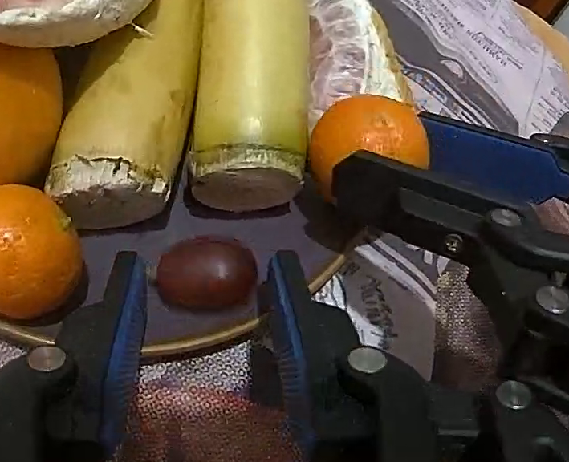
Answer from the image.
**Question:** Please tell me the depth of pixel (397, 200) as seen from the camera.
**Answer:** The camera is 11.9 centimetres from pixel (397, 200).

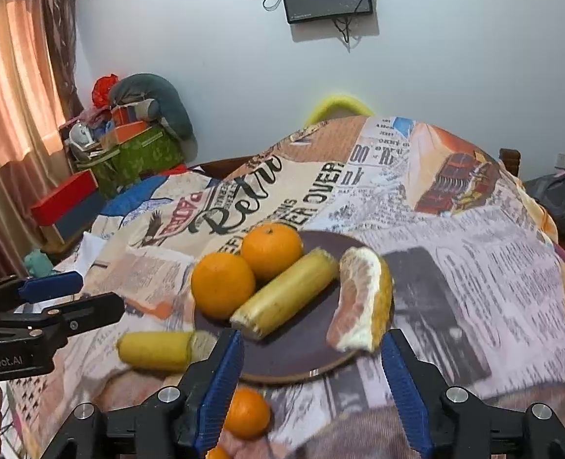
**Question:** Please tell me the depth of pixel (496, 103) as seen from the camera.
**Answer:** The camera is 112.6 centimetres from pixel (496, 103).

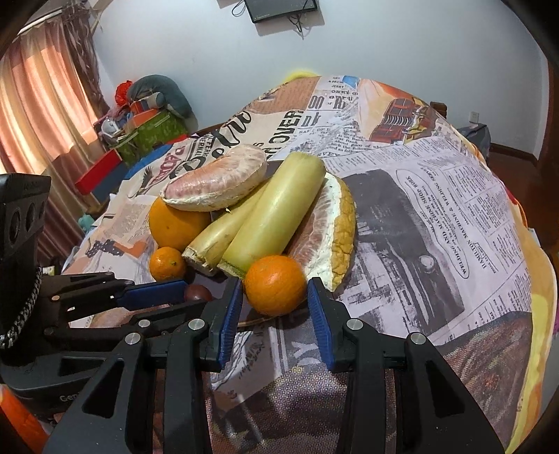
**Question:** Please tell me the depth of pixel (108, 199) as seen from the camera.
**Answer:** The camera is 86.2 centimetres from pixel (108, 199).

